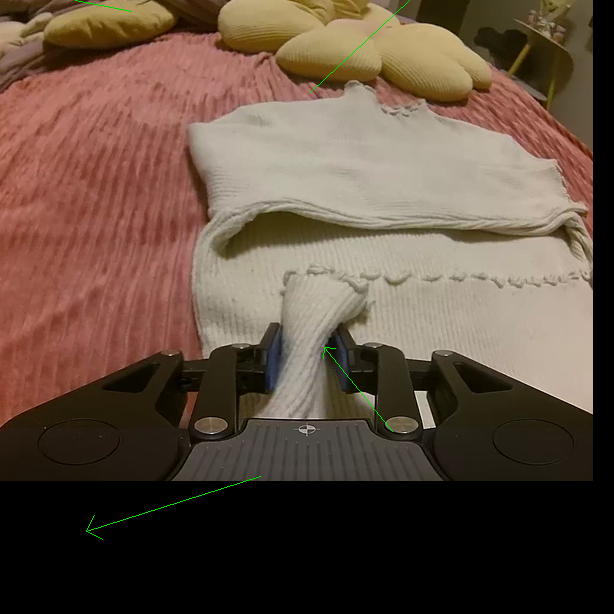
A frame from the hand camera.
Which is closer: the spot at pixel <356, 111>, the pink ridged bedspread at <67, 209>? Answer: pink ridged bedspread at <67, 209>
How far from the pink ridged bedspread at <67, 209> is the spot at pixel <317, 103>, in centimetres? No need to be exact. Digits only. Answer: 28
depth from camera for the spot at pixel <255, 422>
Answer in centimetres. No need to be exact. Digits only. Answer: 6
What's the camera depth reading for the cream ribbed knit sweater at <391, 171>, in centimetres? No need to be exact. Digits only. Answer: 28
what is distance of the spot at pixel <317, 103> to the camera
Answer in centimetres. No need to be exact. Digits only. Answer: 34
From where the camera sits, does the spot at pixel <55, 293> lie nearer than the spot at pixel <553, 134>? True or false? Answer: True
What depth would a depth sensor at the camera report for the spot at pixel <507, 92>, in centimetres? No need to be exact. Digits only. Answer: 54
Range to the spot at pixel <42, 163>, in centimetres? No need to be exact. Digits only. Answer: 26
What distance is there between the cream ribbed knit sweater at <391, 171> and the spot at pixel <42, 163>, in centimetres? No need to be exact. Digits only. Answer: 36
